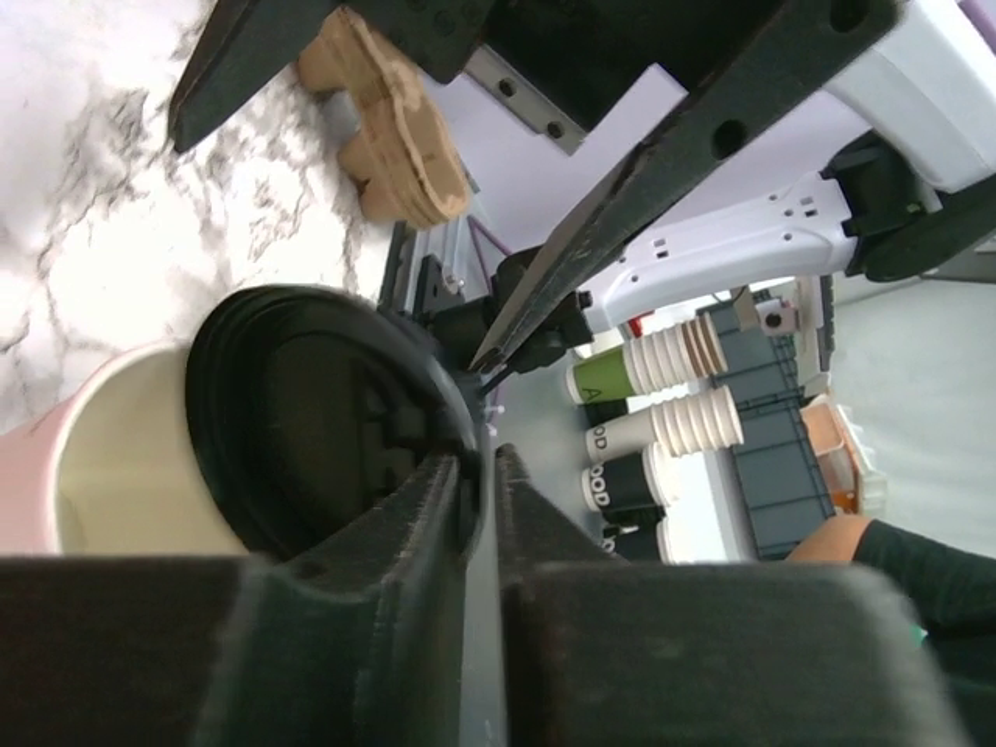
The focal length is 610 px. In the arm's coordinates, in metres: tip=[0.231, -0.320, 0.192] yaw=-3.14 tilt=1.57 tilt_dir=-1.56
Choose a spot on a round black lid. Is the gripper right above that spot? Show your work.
Round black lid: pixel (319, 417)
Going straight down, the gripper lands at: (275, 516)
Error right in the image ~ -0.015 m (measured parallel to the ground, though from here the point appears right of the landing spot)
Error up in the image ~ 0.017 m
Image right, in the arm's axes = (cos(yaw), sin(yaw)) = (cos(-3.14), sin(-3.14)) = (-1.000, -0.002)
Image up, in the arm's axes = (-sin(yaw), cos(yaw)) = (0.002, -1.000)
Move = error right * image right + error up * image up = -0.015 * (-1.000, -0.002) + 0.017 * (0.002, -1.000) = (0.015, -0.017) m
Goal = tip + move = (0.231, -0.320) + (0.015, -0.017) = (0.246, -0.337) m
Length of the move = sqrt(0.015**2 + (-0.017)**2) = 0.023 m
Lined up (within 0.02 m)? 0.023 >= 0.02, so no
